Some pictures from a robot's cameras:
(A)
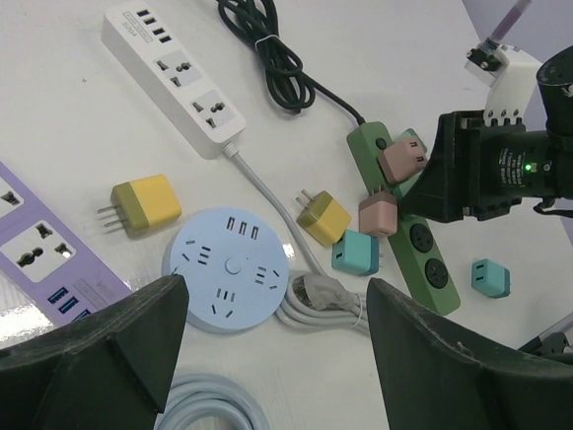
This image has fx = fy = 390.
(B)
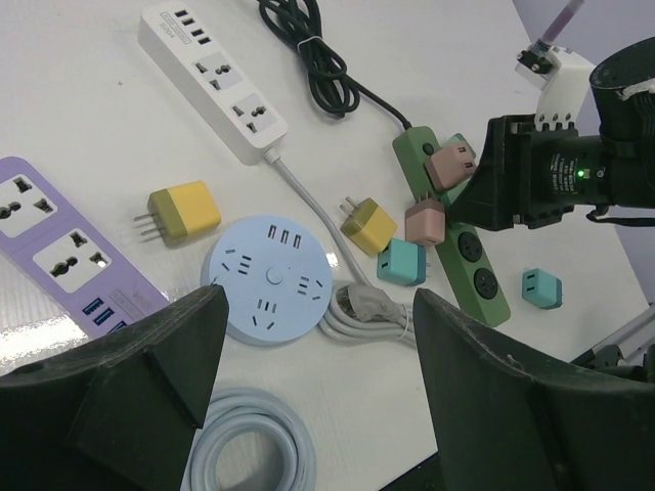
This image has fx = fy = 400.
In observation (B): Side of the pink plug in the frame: right.
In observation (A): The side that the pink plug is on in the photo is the right.
